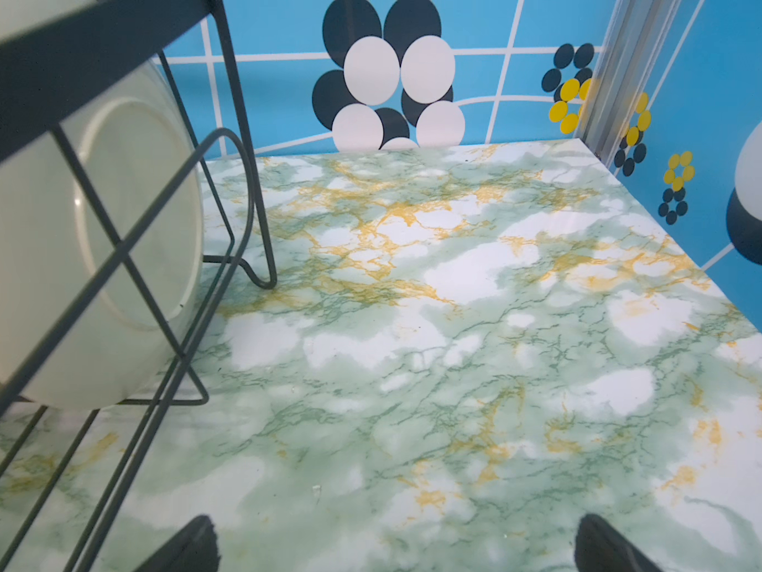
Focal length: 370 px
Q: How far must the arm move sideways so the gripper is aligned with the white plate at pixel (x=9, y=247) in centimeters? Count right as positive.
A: -10.8
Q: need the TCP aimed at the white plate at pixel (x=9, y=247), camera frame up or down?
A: up
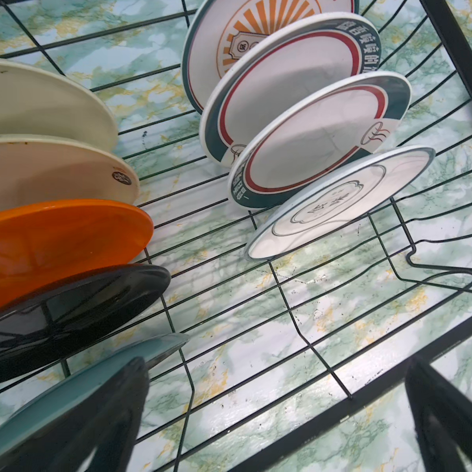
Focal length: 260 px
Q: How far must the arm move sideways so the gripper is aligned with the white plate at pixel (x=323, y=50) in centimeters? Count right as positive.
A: +4.1
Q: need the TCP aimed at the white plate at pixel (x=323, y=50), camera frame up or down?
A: up
